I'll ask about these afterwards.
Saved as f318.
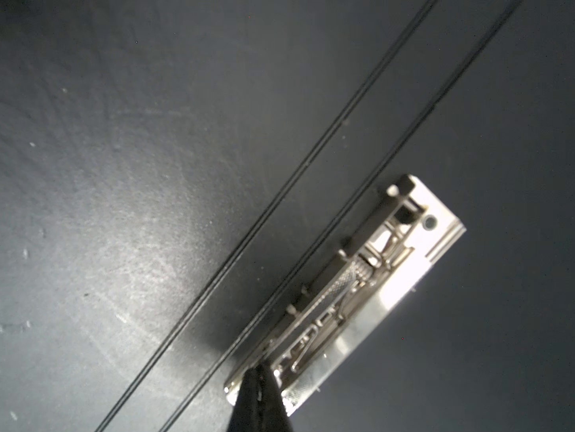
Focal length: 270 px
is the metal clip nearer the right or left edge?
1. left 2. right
2.

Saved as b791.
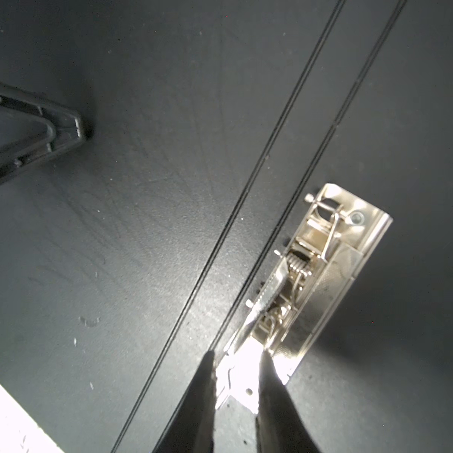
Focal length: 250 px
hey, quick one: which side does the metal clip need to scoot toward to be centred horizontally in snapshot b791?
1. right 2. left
2.

